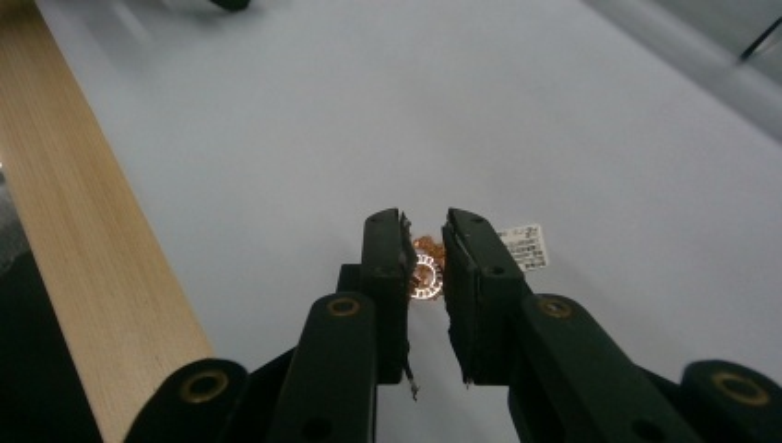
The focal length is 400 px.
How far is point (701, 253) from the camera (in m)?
0.135
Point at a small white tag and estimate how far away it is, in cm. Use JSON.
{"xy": [526, 246], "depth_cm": 13.9}
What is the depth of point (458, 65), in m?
0.172
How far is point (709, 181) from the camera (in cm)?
14.4
